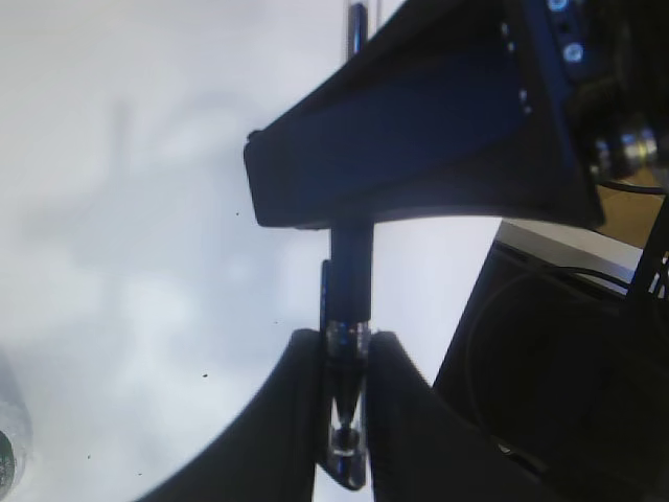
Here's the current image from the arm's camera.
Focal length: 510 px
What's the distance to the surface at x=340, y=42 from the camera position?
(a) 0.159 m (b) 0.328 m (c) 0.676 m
b
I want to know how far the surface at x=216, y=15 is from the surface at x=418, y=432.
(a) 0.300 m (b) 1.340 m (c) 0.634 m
a
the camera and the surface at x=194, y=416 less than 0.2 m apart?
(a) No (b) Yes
a
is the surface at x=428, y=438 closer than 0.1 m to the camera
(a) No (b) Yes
b
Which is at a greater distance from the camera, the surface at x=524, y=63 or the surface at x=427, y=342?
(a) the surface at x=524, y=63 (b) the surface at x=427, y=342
b
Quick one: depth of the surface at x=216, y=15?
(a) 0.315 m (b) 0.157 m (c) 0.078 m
a
